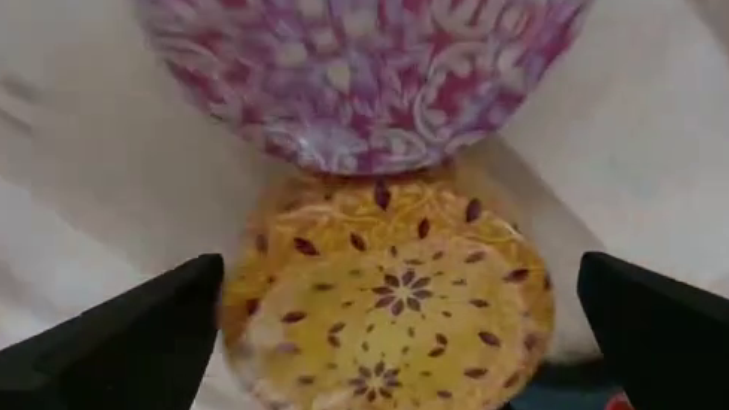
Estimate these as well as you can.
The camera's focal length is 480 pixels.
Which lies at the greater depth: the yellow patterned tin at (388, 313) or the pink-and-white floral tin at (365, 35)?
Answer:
The yellow patterned tin sits farther back.
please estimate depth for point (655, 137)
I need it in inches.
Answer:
4.3 in from the camera.
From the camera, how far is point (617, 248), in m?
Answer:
About 0.123 m from the camera.
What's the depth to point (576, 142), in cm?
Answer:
Close to 11.0 cm.
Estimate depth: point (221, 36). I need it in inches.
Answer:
Estimated at 2.4 in.
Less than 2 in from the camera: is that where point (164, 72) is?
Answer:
Nope.
